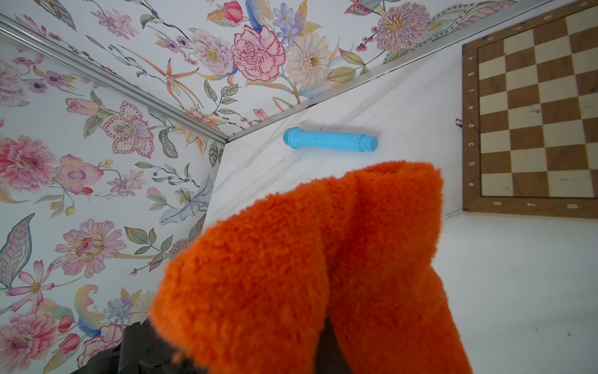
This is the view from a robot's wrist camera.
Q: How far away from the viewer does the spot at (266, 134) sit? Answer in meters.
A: Around 0.663 m
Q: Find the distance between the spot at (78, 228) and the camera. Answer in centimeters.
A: Around 60.2 cm
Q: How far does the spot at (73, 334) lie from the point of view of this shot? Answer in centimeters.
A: Around 58.1 cm
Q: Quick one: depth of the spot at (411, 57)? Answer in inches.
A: Around 15.8 in
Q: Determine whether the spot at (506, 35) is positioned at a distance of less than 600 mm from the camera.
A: Yes
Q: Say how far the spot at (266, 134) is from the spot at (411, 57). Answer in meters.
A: Around 0.417 m
